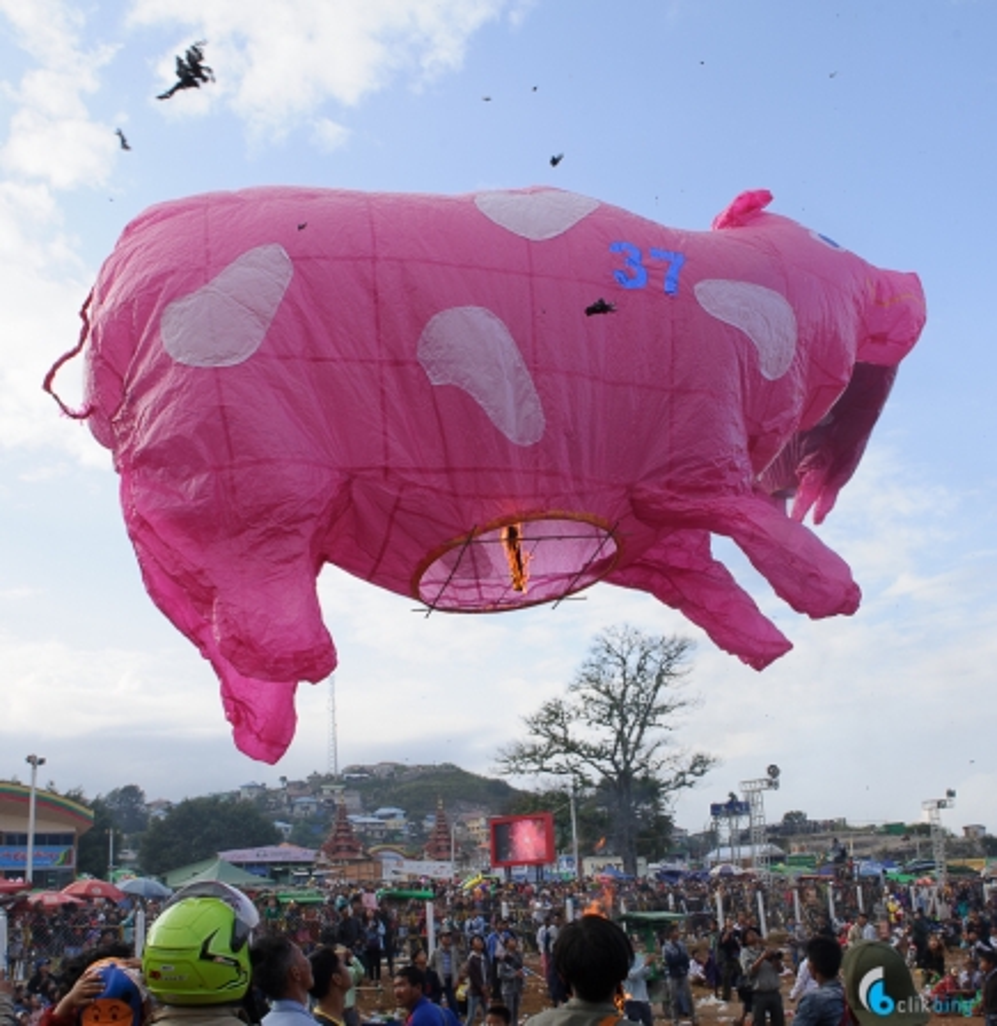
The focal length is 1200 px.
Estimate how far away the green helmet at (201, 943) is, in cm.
233.6
